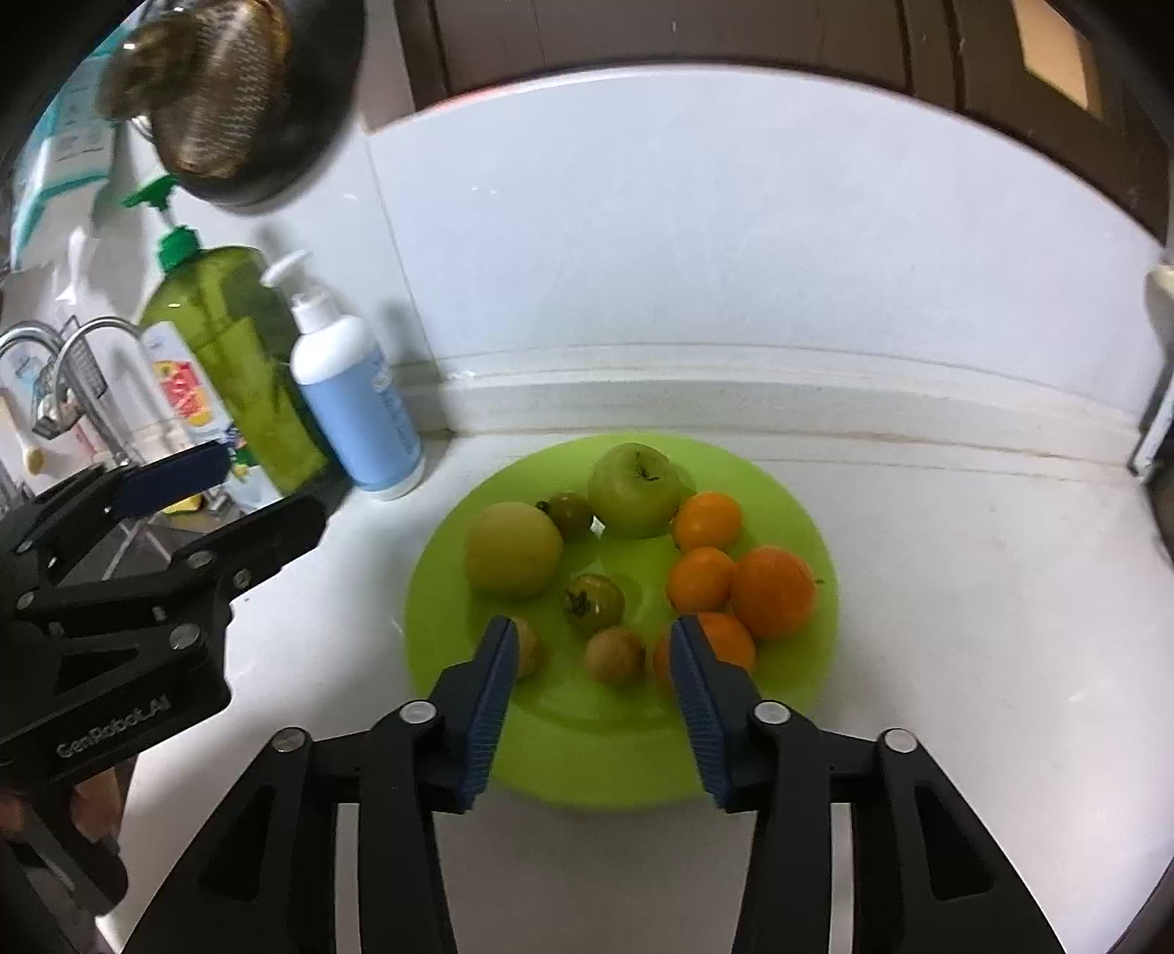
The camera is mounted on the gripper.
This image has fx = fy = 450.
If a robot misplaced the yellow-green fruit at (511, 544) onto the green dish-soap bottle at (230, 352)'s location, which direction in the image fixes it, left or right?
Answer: Right
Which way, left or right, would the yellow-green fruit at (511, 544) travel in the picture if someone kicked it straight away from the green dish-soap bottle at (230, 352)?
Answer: Right
